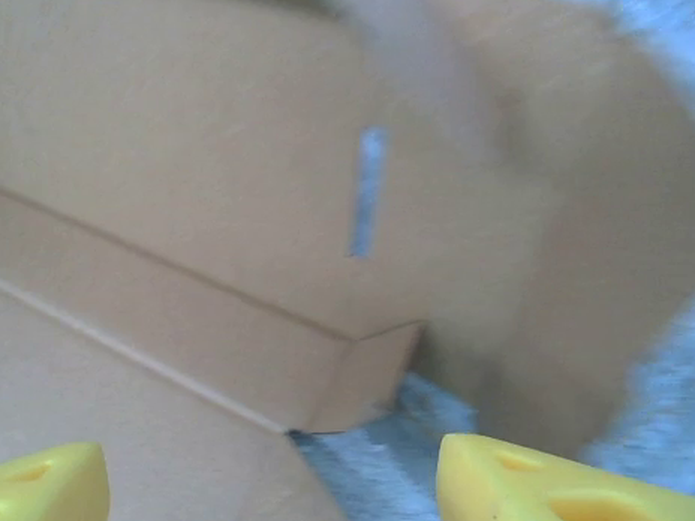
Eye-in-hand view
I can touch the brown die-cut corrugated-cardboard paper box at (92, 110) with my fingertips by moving 7.2 cm left, 1.9 cm up and 17.4 cm forward.
